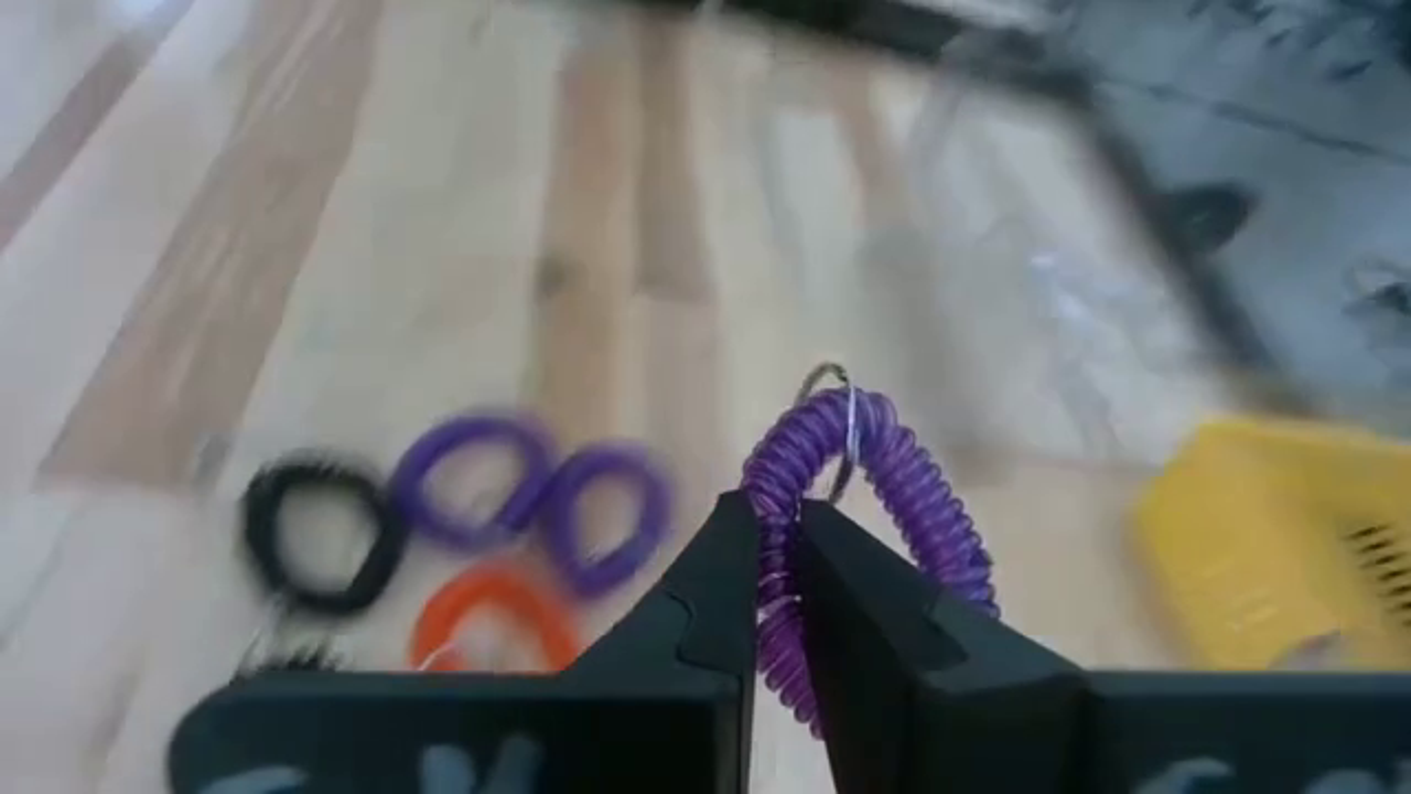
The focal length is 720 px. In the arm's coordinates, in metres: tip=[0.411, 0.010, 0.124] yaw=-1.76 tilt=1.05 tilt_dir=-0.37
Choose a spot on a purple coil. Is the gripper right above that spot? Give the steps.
Purple coil: pixel (805, 437)
Where the gripper would land: (608, 730)
Gap right in the image ≈ 0.003 m
Gap up in the image ≈ 0.012 m
Image right, in the arm's axes = (cos(yaw), sin(yaw)) = (cos(-1.76), sin(-1.76)) = (-0.188, -0.982)
Image up, in the arm's axes = (-sin(yaw), cos(yaw)) = (0.982, -0.188)
Move = gap right × image right + gap up × image up = 0.003 × (-0.188, -0.982) + 0.012 × (0.982, -0.188) = (0.011, -0.005) m
Target = tip + move = (0.411, 0.010) + (0.011, -0.005) = (0.422, 0.005) m
Distance to move = √(0.011² + (-0.005)²) = 0.012 m
Lined up (within 0.02 m)? 0.012 < 0.02, so yes
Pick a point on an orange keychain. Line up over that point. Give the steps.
Orange keychain: pixel (492, 585)
Where the gripper would land: (608, 730)
Gap right in the image ≈ -0.039 m
Gap up in the image ≈ 0.039 m
Image right, in the arm's axes = (cos(yaw), sin(yaw)) = (cos(-1.76), sin(-1.76)) = (-0.188, -0.982)
Image up, in the arm's axes = (-sin(yaw), cos(yaw)) = (0.982, -0.188)
Move = gap right × image right + gap up × image up = -0.039 × (-0.188, -0.982) + 0.039 × (0.982, -0.188) = (0.046, 0.031) m
Target = tip + move = (0.411, 0.010) + (0.046, 0.031) = (0.457, 0.041) m
Distance to move = √(0.046² + 0.031²) = 0.055 m
Lined up before moving (within 0.02 m)? 0.055 ≥ 0.02, so no
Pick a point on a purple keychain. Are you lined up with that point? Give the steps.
Purple keychain: pixel (552, 486)
Where the gripper would land: (608, 730)
Gap right in the image ≈ -0.026 m
Gap up in the image ≈ 0.076 m
Image right, in the arm's axes = (cos(yaw), sin(yaw)) = (cos(-1.76), sin(-1.76)) = (-0.188, -0.982)
Image up, in the arm's axes = (-sin(yaw), cos(yaw)) = (0.982, -0.188)
Move = gap right × image right + gap up × image up = -0.026 × (-0.188, -0.982) + 0.076 × (0.982, -0.188) = (0.080, 0.011) m
Target = tip + move = (0.411, 0.010) + (0.080, 0.011) = (0.491, 0.021) m
Distance to move = √(0.080² + 0.011²) = 0.081 m
Lined up (within 0.02 m)? 0.081 ≥ 0.02, so no
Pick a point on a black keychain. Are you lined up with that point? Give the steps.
Black keychain: pixel (300, 475)
Where the gripper would land: (608, 730)
Gap right in the image ≈ -0.102 m
Gap up in the image ≈ 0.065 m
Image right, in the arm's axes = (cos(yaw), sin(yaw)) = (cos(-1.76), sin(-1.76)) = (-0.188, -0.982)
Image up, in the arm's axes = (-sin(yaw), cos(yaw)) = (0.982, -0.188)
Move = gap right × image right + gap up × image up = -0.102 × (-0.188, -0.982) + 0.065 × (0.982, -0.188) = (0.083, 0.088) m
Target = tip + move = (0.411, 0.010) + (0.083, 0.088) = (0.494, 0.098) m
Distance to move = √(0.083² + 0.088²) = 0.121 m
Lined up (within 0.02 m)? 0.121 ≥ 0.02, so no
